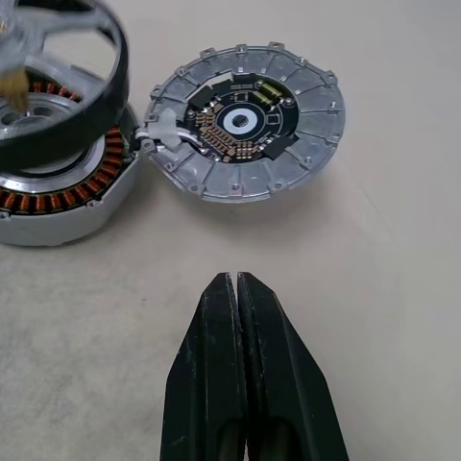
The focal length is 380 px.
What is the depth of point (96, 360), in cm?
13.8
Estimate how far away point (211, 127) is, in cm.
17.0
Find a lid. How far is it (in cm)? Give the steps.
Pixel: (245, 122)
Edges: (139, 138), (344, 109)
Apparent span = √((344 − 139)² + (138 − 109)²) = 207 px
True span ≈ 8.8 cm
Depth = focal length × true span / apparent span = 380 × 8.8 / 207 = 16.2 cm
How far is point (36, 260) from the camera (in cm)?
15.2
